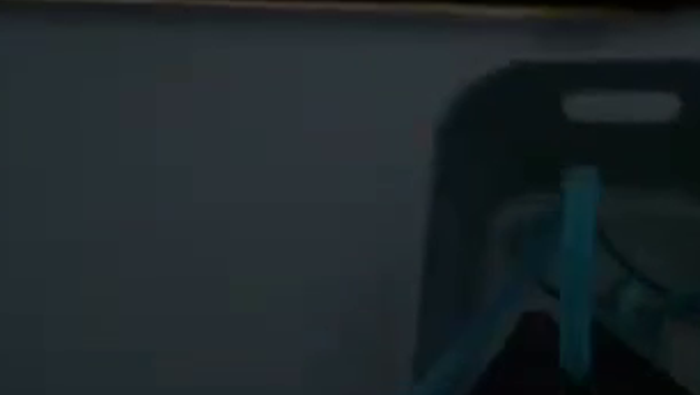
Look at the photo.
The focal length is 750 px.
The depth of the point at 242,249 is 0.261 meters.
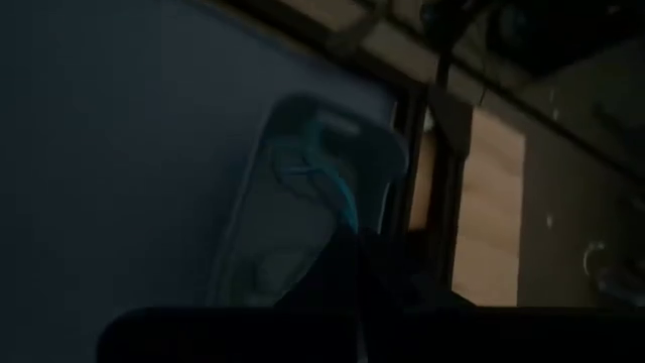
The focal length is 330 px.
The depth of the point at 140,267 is 0.198 meters.
